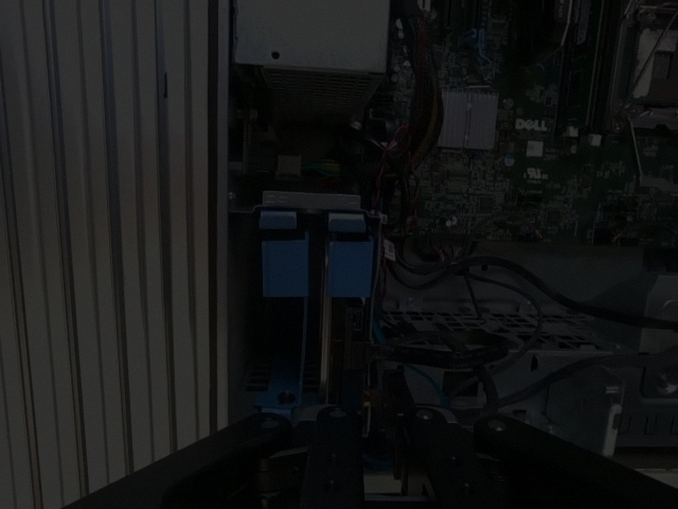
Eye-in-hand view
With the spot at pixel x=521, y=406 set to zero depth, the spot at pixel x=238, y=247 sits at -76 mm.
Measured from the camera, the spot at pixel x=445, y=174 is 329 mm away.
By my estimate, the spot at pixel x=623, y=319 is 285 mm from the camera.
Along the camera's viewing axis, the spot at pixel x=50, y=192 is 325 mm out.
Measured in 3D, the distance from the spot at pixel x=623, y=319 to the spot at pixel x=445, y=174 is 161 mm.
